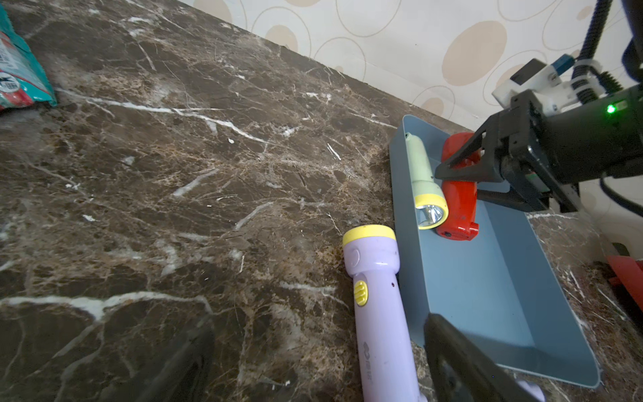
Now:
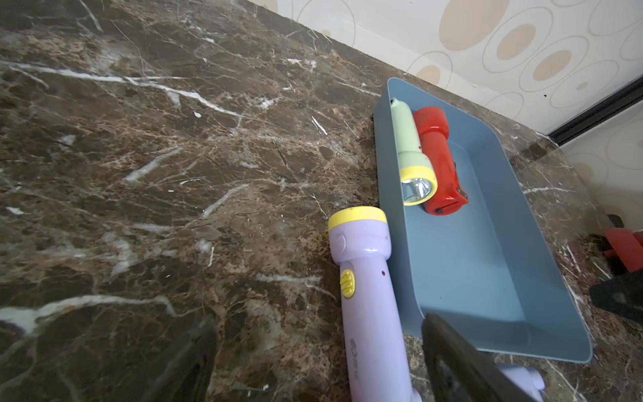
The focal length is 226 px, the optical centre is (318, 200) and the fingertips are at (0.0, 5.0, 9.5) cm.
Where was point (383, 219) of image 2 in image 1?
[393, 237]
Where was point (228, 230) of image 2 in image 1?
[256, 242]
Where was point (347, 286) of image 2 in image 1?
[360, 295]
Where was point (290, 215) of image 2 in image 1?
[308, 231]
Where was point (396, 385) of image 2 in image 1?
[404, 385]
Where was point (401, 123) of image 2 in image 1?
[414, 155]
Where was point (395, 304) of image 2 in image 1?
[403, 312]
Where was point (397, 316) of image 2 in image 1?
[405, 324]
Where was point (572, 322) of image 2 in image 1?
[578, 346]
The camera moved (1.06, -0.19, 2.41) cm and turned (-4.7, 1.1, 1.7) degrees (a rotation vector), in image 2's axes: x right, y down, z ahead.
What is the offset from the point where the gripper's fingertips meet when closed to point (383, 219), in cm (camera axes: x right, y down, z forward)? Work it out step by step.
In image 1: (393, 237)
Lens distortion: small
With the camera's turn undone = (393, 237) rotated by (4.7, -1.1, -1.7) degrees = (388, 216)
Disparity in x = 388 − 383 = 5 px, too small to triangulate
Estimated depth ≈ 16.2 cm
Right of the camera = (x − centre x) × depth ÷ focal length = (383 − 318) × 16.2 ÷ 226 = 4.7 cm
Down from the camera = (y − centre y) × depth ÷ focal length = (219 − 200) × 16.2 ÷ 226 = 1.4 cm
Offset = (right, down, depth) − fingertips = (4.7, 1.4, 16.2) − (0.0, 5.0, 9.5) = (4.7, -3.6, 6.7) cm
Between the fingers? no
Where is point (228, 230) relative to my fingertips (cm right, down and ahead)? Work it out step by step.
In image 1: (256, 242)
Lens distortion: small
With the camera's turn undone = (256, 242) rotated by (4.7, -1.1, -1.7) degrees = (253, 225)
Disparity in x = 253 − 228 = 25 px
Pixels from centre = 253 − 318 = -65 px
Depth = (focal length × move right − pixels from centre × move ahead) ÷ disparity = (226 × 1.06 − (-65) × 2.41) ÷ 25 = (239.56 − (-156.65)) ÷ 25 = 396.21 ÷ 25 = 15.8 cm
Right of the camera = (x − centre x) × depth ÷ focal length = (228 − 318) × 15.8 ÷ 226 = -6.3 cm
Down from the camera = (y − centre y) × depth ÷ focal length = (230 − 200) × 15.8 ÷ 226 = 2.1 cm
Offset = (right, down, depth) − fingertips = (-6.3, 2.1, 15.8) − (0.0, 5.0, 9.5) = (-6.3, -2.9, 6.3) cm
Between the fingers? no
